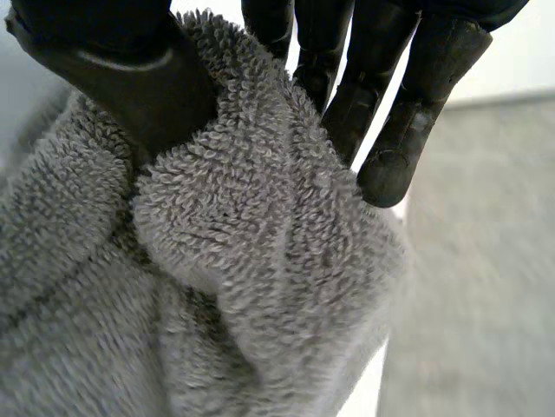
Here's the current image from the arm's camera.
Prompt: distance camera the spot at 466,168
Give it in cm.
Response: approx. 72.1 centimetres

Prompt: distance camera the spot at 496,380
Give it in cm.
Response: approx. 53.0 centimetres

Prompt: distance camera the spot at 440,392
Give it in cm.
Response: approx. 55.7 centimetres

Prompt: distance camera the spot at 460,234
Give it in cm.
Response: approx. 66.0 centimetres

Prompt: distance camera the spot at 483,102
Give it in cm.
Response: approx. 76.8 centimetres

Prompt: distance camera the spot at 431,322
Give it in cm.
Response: approx. 61.2 centimetres

